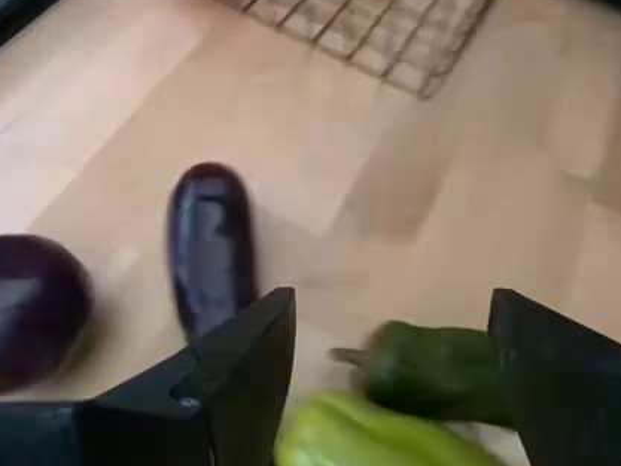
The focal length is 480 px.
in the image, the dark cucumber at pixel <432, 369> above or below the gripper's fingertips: below
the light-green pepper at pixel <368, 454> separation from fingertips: 10.5 cm
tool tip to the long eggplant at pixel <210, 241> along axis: 11.5 cm
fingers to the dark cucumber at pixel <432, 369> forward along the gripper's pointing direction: 8.8 cm
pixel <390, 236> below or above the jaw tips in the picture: above
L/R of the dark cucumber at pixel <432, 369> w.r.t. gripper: right
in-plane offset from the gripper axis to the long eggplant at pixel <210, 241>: left by 7.6 cm, then down by 2.9 cm
